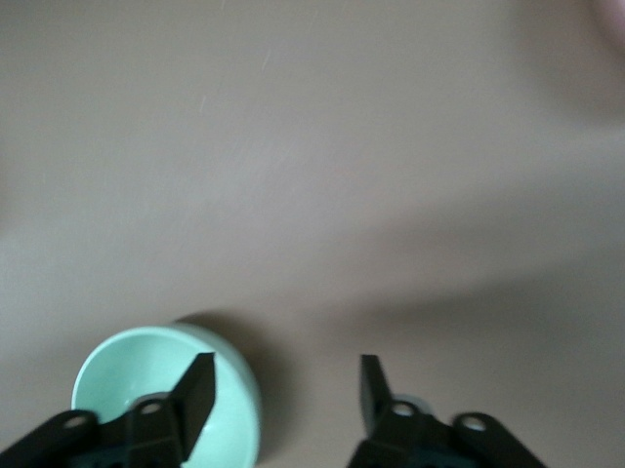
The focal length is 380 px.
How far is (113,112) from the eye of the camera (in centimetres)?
29.7

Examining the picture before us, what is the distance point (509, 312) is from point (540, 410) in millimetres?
75

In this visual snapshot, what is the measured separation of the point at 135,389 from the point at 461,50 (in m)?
0.351

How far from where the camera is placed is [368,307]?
11.00 inches

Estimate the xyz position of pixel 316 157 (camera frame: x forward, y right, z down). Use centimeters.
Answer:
(27.5, 0.1, -5.7)

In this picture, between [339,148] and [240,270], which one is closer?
[339,148]

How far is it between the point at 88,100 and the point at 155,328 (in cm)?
19.0

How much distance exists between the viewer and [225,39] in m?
0.277

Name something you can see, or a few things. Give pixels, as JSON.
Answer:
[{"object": "bowl", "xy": [146, 391]}]

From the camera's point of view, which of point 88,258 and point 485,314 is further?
point 88,258

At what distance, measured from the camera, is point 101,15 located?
29.1 cm

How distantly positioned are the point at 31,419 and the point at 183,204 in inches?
9.79

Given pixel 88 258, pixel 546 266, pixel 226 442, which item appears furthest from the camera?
pixel 88 258

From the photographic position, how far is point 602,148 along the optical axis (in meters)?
0.243

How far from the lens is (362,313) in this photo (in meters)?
0.280

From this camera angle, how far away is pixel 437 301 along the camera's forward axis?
0.888ft

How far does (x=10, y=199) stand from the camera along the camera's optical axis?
1.051 ft

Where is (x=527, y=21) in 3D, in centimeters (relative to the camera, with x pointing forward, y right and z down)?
(24.2, 13.7, -13.8)
